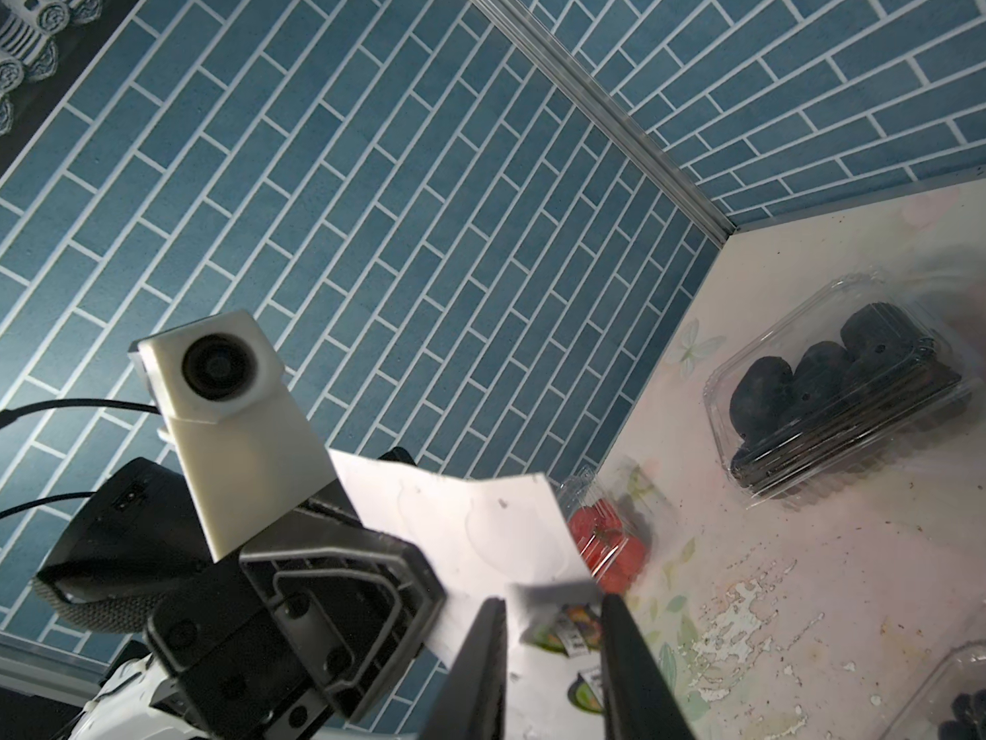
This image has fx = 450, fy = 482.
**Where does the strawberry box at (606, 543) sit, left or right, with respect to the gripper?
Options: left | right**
right

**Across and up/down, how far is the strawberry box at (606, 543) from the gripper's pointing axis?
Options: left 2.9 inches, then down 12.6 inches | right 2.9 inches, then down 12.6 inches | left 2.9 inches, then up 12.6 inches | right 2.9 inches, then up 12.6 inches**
right 2.9 inches, then down 12.6 inches

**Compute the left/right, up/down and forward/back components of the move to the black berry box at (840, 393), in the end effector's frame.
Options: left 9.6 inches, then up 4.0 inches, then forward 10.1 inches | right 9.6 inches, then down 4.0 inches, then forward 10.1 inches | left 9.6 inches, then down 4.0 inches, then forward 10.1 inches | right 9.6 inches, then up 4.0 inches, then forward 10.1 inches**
right 9.6 inches, then down 4.0 inches, then forward 10.1 inches

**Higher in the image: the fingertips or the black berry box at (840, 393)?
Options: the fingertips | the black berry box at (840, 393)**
the black berry box at (840, 393)

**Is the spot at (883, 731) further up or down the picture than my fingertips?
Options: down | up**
down

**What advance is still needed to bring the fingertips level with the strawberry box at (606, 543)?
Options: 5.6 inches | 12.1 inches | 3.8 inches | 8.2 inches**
12.1 inches

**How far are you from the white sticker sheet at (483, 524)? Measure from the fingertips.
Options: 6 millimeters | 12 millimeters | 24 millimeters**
24 millimeters

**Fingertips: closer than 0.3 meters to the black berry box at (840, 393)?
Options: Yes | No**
No

